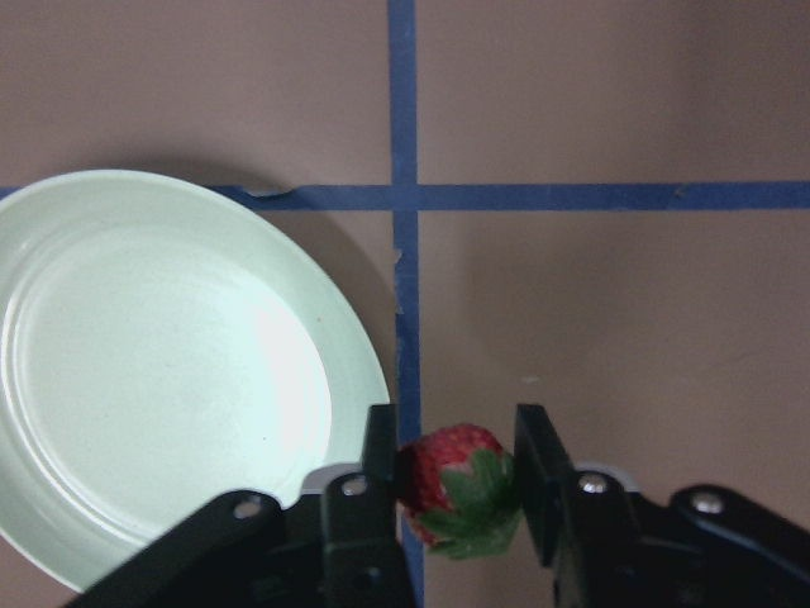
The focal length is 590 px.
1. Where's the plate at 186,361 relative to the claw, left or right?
left
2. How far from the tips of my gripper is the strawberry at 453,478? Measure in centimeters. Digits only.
2.3
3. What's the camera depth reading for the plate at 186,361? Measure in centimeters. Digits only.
23.6
